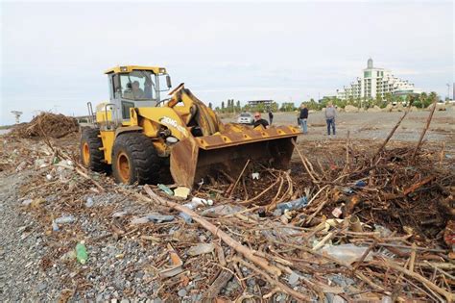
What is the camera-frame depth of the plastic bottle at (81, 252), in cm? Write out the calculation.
Opposite edges: (79, 242), (83, 263)
Physical size across the line of sight ≈ 23.0 cm
Size in pixels = √((83 − 79)² + (263 − 242)²) = 21 px
Focal length ≈ 380 px
Depth = focal length × physical size / size in pixels = 380 × 23.0 / 21 = 416.2 cm
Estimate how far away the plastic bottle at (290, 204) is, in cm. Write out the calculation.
Opposite edges: (276, 209), (308, 199)
Physical size across the line of sight ≈ 41.8 cm
Size in pixels = √((308 − 276)² + (209 − 199)²) = 34 px
Depth = focal length × physical size / size in pixels = 380 × 41.8 / 34 = 467.2 cm
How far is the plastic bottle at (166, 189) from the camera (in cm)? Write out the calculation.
Opposite edges: (157, 184), (173, 194)
Physical size across the line of sight ≈ 27.2 cm
Size in pixels = √((173 − 157)² + (194 − 184)²) = 19 px
Depth = focal length × physical size / size in pixels = 380 × 27.2 / 19 = 544.0 cm
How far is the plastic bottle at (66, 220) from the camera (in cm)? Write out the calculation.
Opposite edges: (55, 220), (75, 218)
Physical size across the line of sight ≈ 26.9 cm
Size in pixels = √((75 − 55)² + (220 − 218)²) = 20 px
Depth = focal length × physical size / size in pixels = 380 × 26.9 / 20 = 511.1 cm
